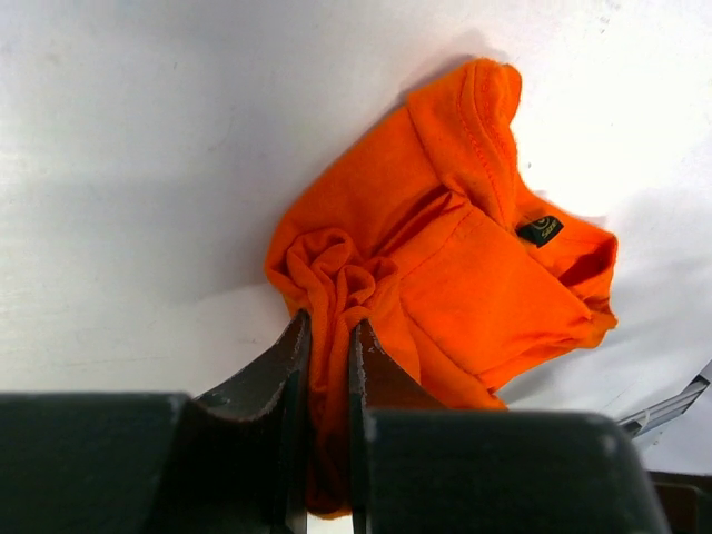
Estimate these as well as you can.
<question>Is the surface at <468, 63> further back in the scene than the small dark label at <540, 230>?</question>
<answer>no</answer>
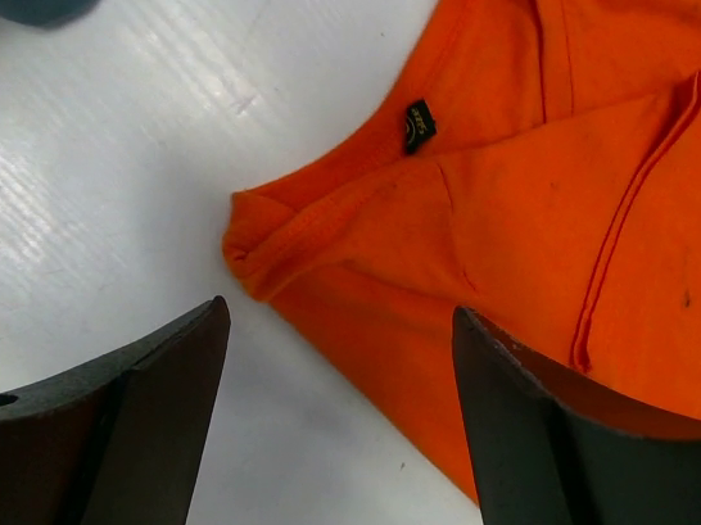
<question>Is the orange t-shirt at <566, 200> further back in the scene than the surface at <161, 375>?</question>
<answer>yes</answer>
